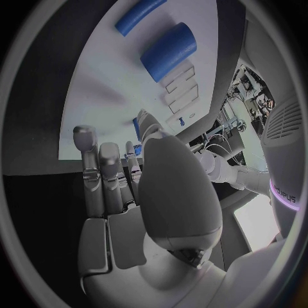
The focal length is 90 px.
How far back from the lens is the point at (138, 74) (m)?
About 0.098m
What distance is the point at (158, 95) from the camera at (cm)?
About 14.8cm
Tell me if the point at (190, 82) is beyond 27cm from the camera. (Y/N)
N
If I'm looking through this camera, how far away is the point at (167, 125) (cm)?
About 25.7cm
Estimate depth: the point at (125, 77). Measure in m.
About 0.093m
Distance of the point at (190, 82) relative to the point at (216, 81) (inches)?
About 4.8in
